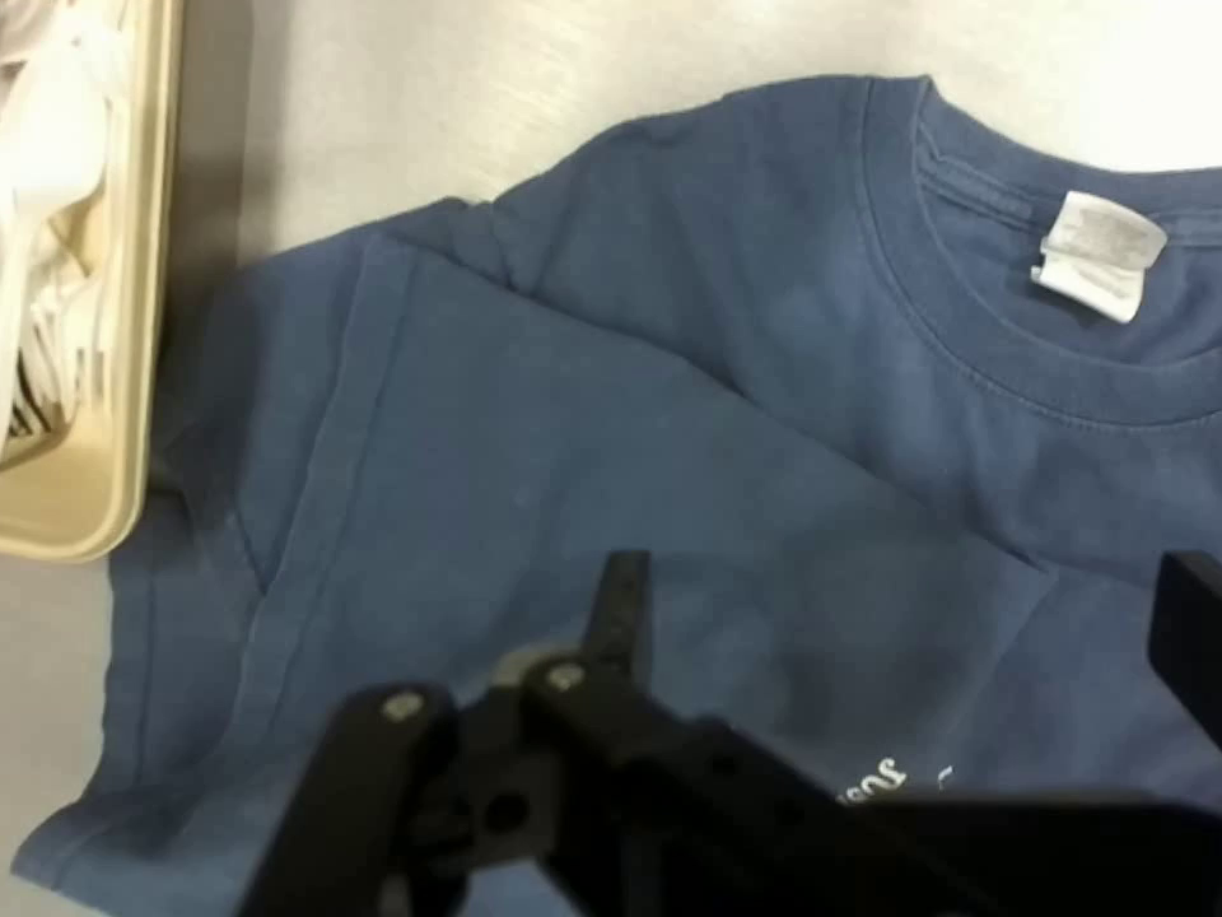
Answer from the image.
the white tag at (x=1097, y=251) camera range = 29.1 cm
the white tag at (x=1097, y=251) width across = 3.3 cm
